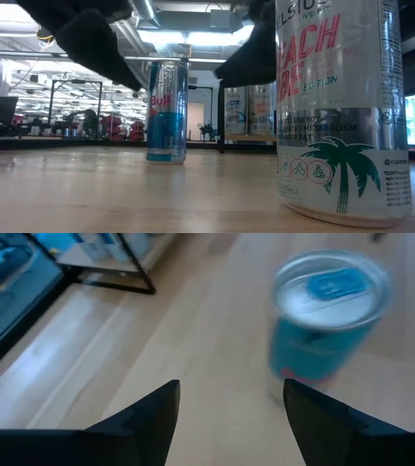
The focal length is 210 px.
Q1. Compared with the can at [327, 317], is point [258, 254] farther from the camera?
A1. yes

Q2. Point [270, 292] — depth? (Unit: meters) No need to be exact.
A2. 0.28 m

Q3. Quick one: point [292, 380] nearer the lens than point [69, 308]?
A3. yes

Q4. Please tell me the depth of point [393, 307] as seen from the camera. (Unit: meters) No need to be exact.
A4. 0.23 m

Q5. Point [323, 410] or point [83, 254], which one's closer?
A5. point [323, 410]

